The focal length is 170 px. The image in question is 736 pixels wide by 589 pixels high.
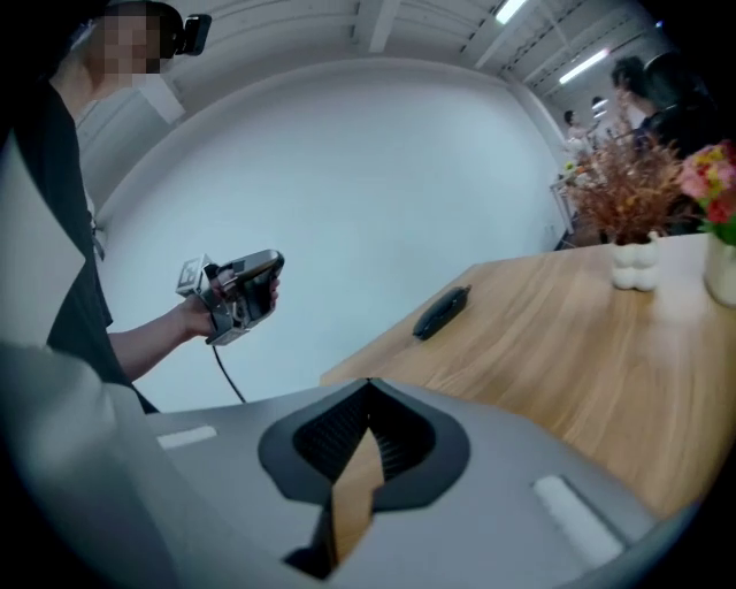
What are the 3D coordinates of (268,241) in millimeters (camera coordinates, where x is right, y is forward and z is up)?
(-437, 680, 222)

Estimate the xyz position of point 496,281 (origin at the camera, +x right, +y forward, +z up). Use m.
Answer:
(0.403, 0.479, 0.034)

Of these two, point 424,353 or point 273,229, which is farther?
point 273,229

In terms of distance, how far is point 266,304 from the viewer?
0.918 ft

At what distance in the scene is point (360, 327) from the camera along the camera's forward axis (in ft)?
2.513

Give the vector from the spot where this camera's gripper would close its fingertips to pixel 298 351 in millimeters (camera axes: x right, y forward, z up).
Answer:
(-305, 610, -210)

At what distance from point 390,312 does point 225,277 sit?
662 mm

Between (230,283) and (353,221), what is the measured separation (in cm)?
62.4

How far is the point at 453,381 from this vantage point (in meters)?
0.264

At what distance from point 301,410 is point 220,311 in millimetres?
267

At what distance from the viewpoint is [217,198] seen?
2.072 ft

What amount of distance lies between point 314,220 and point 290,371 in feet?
2.253

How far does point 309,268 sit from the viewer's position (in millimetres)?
715

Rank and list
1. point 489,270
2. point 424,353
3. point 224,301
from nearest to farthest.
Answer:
point 224,301 → point 424,353 → point 489,270

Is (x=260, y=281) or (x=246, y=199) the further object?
(x=246, y=199)

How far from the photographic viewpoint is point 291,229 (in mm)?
698

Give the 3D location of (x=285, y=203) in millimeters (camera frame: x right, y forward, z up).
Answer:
(-377, 694, 404)

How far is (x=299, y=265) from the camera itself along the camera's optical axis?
2.317 feet

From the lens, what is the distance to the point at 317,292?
723 mm

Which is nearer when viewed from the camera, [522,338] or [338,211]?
[522,338]

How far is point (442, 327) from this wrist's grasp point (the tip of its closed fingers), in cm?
39.6

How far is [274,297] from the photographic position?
28.8 centimetres

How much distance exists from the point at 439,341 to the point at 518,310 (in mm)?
193

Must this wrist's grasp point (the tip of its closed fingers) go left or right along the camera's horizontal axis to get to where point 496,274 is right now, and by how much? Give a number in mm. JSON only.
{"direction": "right", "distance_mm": 448}

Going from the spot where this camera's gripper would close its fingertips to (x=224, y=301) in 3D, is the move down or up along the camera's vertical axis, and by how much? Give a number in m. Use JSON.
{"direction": "up", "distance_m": 0.037}

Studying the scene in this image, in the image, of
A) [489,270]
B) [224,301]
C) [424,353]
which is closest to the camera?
[224,301]

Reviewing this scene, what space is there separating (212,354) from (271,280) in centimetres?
82.0
